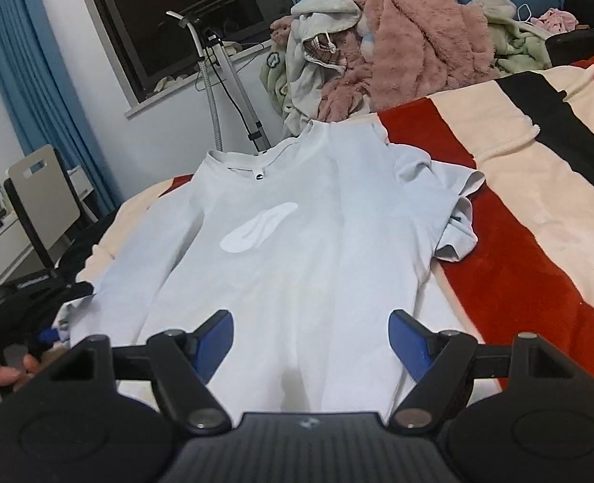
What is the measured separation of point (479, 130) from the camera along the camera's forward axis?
0.388 metres

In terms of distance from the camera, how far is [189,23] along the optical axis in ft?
3.722

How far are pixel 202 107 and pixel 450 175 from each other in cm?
153.2

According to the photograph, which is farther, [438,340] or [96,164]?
[96,164]

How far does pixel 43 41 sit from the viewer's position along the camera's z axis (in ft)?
4.197

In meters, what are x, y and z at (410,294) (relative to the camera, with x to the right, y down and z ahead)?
(0.073, 0.034, 0.219)

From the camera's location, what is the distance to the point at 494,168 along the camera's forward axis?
32.4cm

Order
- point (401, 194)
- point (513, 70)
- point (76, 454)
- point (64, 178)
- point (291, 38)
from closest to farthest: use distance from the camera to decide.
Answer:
point (76, 454), point (401, 194), point (513, 70), point (291, 38), point (64, 178)

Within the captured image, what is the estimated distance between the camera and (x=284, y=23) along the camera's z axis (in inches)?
43.54

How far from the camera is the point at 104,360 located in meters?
0.071

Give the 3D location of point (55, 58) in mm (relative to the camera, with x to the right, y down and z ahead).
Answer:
(-1298, -956, 1359)

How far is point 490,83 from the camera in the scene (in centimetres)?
45.6

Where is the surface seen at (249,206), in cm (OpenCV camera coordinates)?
(-5.9, -4.3, 43.1)

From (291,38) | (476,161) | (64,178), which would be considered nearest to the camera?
(476,161)

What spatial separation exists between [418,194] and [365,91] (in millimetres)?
895

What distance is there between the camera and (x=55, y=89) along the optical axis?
142.2 cm

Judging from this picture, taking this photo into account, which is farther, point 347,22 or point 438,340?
point 347,22

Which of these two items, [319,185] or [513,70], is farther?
[513,70]

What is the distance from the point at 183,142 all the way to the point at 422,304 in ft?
5.513

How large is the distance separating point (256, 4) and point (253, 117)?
0.651 metres

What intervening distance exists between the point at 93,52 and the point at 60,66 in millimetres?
208

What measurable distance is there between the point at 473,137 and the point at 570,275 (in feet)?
0.806

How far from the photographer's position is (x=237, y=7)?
1.444 metres
